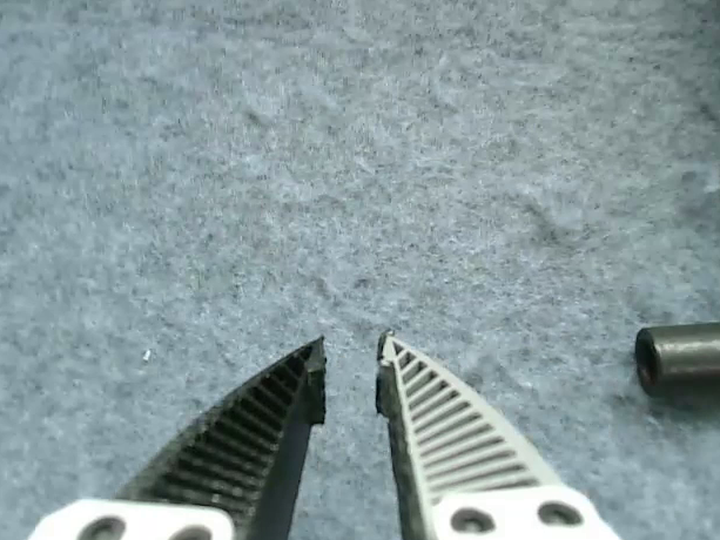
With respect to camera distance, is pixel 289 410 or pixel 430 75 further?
pixel 430 75

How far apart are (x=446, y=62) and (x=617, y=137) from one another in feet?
0.194

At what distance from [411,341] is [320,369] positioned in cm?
4.7

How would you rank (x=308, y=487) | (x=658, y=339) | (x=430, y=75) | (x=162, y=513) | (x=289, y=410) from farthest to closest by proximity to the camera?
(x=430, y=75) → (x=308, y=487) → (x=658, y=339) → (x=289, y=410) → (x=162, y=513)

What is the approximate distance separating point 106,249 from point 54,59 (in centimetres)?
8.9

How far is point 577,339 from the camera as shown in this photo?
149mm

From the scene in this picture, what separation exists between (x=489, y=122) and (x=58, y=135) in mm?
161

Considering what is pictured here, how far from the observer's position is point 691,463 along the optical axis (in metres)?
0.136

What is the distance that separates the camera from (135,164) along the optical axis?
0.193m

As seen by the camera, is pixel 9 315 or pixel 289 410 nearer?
pixel 289 410

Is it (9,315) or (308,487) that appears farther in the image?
(9,315)

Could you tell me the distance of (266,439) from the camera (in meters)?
0.097

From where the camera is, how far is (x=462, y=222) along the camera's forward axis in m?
0.164

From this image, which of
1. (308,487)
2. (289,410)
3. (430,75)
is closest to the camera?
(289,410)

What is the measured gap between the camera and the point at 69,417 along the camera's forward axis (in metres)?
0.175

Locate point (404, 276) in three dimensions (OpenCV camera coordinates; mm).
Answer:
(14, 2, 163)

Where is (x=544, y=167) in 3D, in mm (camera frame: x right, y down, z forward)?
(56, -31, 163)

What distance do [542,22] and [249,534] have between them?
0.171m

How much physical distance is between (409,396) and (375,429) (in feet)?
0.170

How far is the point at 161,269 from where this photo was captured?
0.181 metres

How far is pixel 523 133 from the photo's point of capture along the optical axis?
167 millimetres

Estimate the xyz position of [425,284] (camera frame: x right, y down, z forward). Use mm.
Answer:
(20, 4, 161)

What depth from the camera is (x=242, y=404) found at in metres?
0.106
